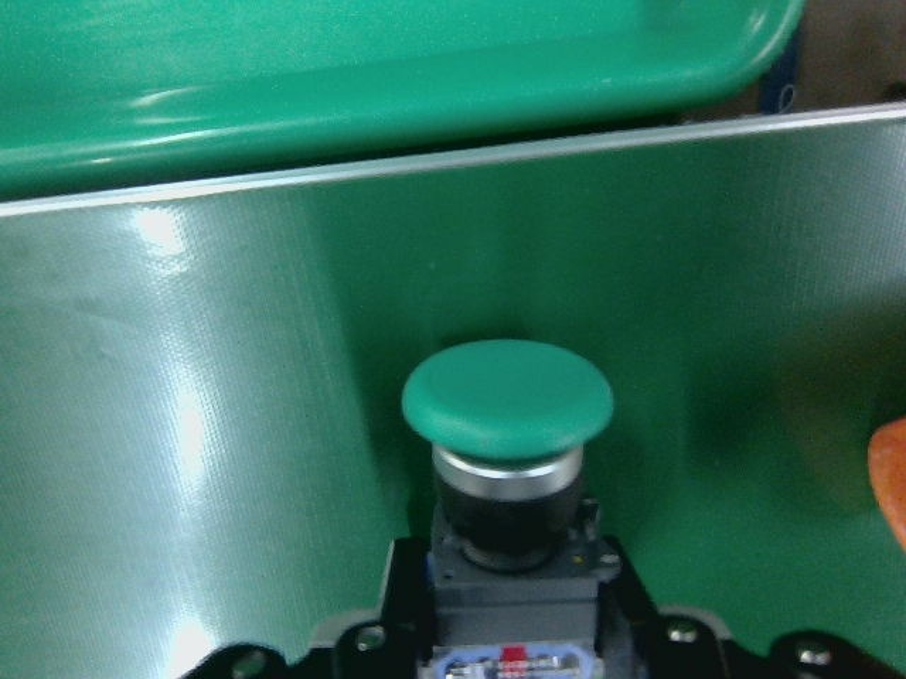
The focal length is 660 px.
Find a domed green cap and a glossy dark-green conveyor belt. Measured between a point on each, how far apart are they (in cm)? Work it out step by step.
Domed green cap: pixel (496, 399), depth ≈ 12.5 cm
Glossy dark-green conveyor belt: pixel (215, 467), depth ≈ 14.6 cm
Difference in the image plane ≈ 6.3 cm
Depth difference = 14.6 − 12.5 = 2.1 cm
Straight-line distance = √(difference in the image plane² + depth difference²) = √(6.3² + 2.1²) = 6.6 cm
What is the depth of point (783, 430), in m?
0.151
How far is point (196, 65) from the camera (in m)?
0.177
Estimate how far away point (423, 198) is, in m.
0.127
